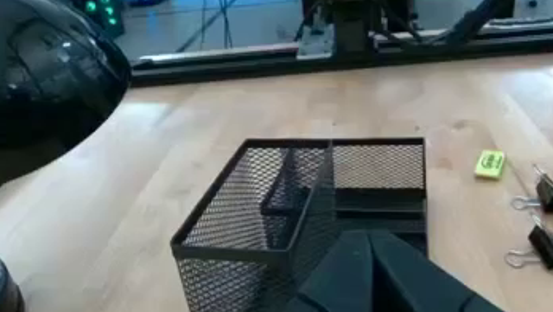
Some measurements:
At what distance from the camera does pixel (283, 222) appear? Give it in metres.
about 0.311 m
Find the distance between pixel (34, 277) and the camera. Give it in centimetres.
about 38.7 cm
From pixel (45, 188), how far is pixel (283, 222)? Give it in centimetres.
about 30.7 cm
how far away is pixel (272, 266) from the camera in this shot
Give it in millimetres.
about 224 mm
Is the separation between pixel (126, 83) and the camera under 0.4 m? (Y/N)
Y
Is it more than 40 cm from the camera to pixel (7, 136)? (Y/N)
N
